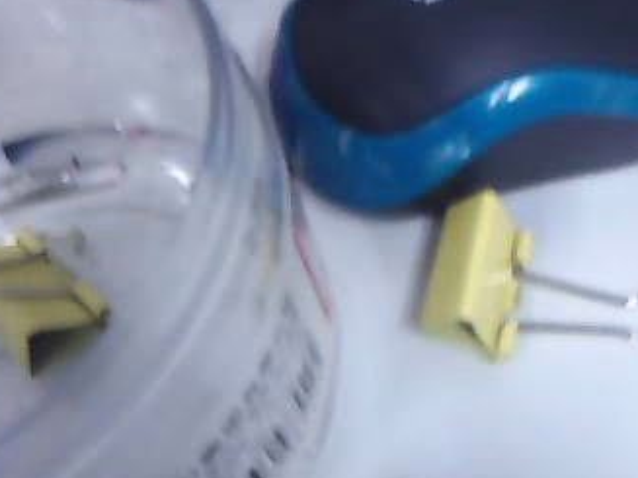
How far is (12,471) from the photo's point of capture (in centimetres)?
9.6

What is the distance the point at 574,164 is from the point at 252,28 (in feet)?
0.275

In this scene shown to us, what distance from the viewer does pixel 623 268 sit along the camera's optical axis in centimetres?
16.0

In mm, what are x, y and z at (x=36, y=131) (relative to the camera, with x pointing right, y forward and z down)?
(-55, 187, -21)

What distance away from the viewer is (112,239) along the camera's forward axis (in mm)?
184

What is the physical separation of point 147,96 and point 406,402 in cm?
7.3

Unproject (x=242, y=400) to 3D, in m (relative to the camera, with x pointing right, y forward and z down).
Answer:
(-0.010, 0.119, 0.021)

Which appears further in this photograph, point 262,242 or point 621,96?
point 621,96

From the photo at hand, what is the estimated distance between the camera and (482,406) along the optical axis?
15.1 cm

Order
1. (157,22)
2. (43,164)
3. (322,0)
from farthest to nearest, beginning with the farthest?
(43,164), (322,0), (157,22)

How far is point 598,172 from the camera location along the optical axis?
0.170 m

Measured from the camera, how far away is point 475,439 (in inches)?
5.84

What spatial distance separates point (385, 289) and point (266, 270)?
5.2cm

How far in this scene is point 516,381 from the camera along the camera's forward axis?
0.500 ft

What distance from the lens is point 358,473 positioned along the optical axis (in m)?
0.150

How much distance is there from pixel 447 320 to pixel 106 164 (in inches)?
3.30

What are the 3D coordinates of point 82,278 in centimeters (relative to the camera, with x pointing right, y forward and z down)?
(-4.5, 17.9, 0.8)

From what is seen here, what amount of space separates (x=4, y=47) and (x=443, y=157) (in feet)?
0.257

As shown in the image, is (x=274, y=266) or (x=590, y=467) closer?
(x=274, y=266)

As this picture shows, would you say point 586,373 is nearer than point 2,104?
Yes

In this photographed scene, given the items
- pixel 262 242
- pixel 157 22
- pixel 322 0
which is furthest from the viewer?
pixel 322 0

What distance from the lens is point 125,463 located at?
10.6cm
